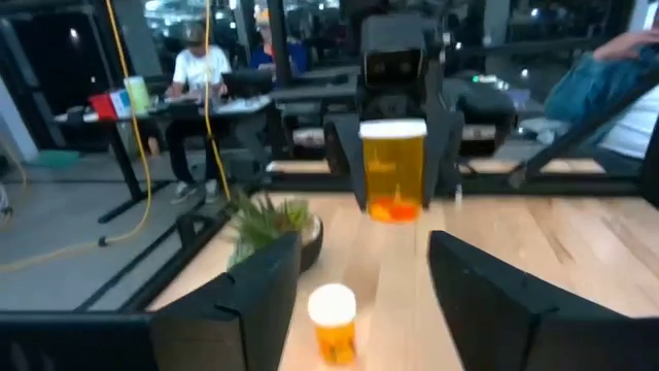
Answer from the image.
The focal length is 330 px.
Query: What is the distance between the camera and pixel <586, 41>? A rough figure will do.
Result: 317 centimetres or so.
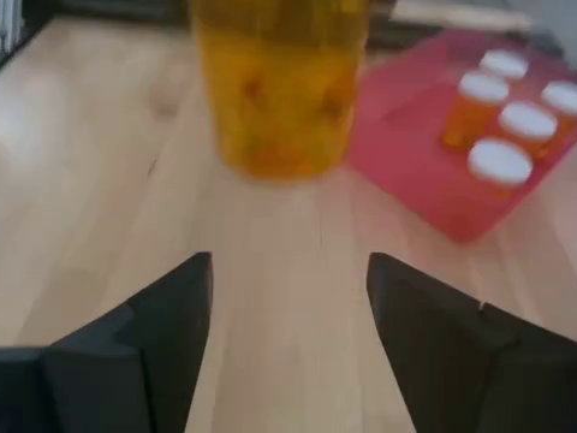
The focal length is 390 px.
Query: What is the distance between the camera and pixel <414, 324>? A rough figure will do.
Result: 8 centimetres or so.
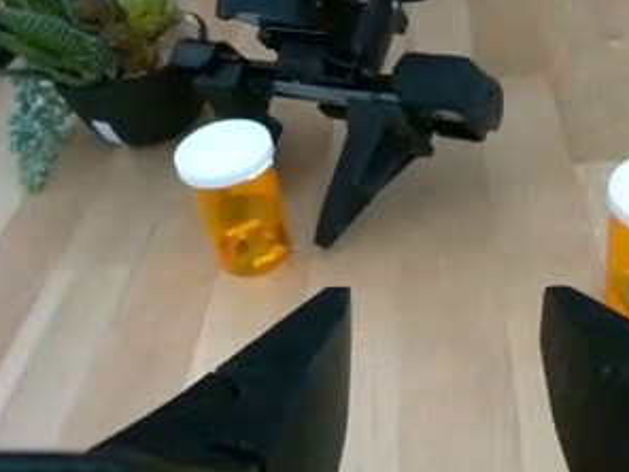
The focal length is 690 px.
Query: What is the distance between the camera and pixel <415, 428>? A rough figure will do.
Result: 27 centimetres or so.
